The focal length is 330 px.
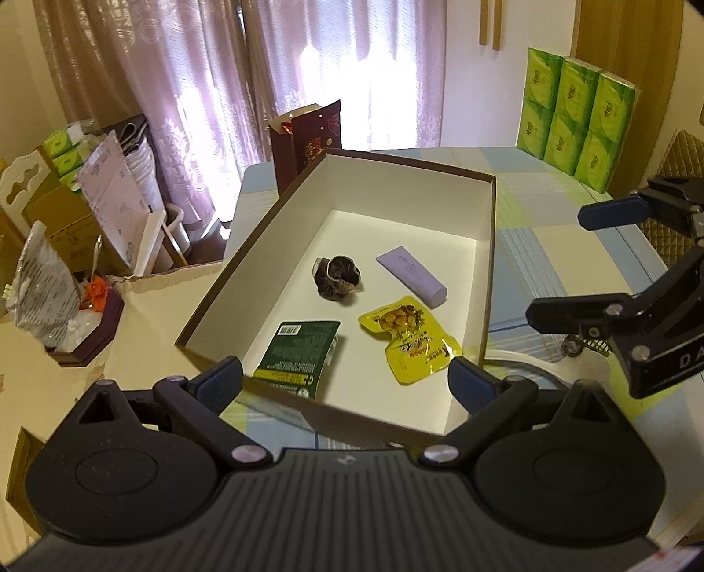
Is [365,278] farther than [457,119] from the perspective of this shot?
No

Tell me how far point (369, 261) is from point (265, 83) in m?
1.148

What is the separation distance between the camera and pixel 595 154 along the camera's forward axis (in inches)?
20.25

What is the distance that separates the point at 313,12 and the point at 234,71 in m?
0.421

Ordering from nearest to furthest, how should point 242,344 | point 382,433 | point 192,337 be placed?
point 382,433
point 192,337
point 242,344

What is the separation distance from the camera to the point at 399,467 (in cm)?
5.6

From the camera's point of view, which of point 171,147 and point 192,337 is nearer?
point 192,337

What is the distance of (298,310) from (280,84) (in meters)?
1.204

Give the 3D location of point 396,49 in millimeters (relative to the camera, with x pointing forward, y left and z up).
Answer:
(1161, -224, 1006)

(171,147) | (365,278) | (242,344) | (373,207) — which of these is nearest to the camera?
(242,344)

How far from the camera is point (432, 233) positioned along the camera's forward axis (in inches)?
19.39

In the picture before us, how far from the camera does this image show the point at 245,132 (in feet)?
4.479

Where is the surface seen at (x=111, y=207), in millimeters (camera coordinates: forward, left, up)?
(872, 781, 242)

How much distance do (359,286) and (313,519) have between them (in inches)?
15.55

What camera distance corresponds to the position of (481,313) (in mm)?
279

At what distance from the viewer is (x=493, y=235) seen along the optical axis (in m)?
0.321

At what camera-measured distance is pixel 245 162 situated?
1.479 metres

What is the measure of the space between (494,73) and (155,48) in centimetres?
135.6

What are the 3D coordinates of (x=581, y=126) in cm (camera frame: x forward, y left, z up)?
(50.6, -50.2, 32.5)

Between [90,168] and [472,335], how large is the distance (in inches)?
43.30

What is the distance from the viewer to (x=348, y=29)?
1.086 metres

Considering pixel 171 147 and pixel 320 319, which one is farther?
pixel 171 147

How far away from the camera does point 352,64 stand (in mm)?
1219
